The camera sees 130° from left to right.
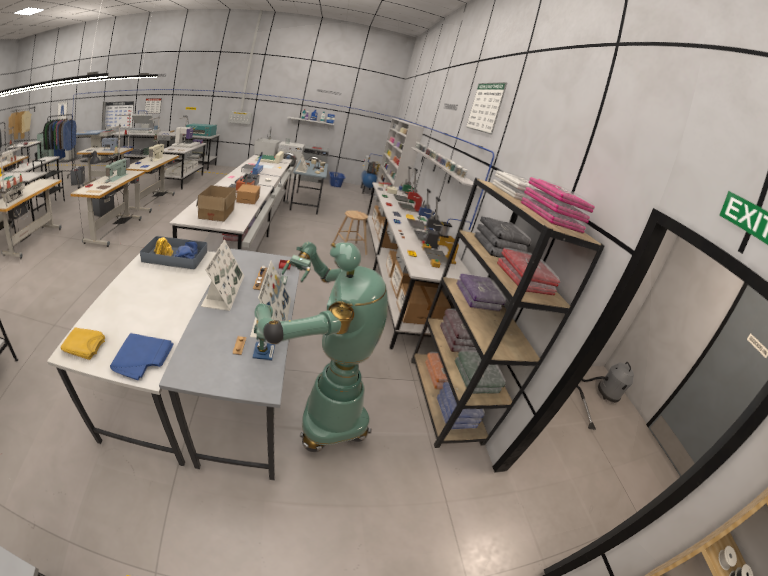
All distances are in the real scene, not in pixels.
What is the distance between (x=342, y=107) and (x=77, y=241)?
6649 mm

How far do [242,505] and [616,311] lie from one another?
241.1 cm

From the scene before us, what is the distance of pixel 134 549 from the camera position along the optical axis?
112.2cm

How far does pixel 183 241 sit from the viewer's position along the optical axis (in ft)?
7.94

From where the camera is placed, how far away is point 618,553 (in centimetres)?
102.7

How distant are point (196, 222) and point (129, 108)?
769.9 centimetres

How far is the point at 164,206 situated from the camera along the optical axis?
5.00 m

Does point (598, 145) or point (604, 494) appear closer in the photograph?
point (598, 145)

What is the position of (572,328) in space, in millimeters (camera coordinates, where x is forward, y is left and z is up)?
(1809, -1128, -242)

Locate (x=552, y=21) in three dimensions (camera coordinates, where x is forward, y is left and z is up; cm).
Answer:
(199.4, -142.4, 225.2)

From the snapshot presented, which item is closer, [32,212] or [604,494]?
[604,494]

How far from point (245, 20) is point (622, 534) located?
10.33 metres

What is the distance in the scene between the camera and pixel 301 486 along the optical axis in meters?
1.87

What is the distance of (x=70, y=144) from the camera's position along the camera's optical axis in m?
5.08

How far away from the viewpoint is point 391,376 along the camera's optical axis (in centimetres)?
297.8

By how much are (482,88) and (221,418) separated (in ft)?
13.36

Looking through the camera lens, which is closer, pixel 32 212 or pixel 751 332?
pixel 751 332

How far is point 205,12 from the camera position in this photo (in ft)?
18.66

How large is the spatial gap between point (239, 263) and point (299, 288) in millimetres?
1488

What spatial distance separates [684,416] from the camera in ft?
8.10

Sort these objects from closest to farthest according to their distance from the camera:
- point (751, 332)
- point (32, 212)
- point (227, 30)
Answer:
point (751, 332) < point (32, 212) < point (227, 30)

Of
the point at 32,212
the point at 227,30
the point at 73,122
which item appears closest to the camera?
the point at 32,212

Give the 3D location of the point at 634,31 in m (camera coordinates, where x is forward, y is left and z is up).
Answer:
(1.223, -1.510, 1.546)
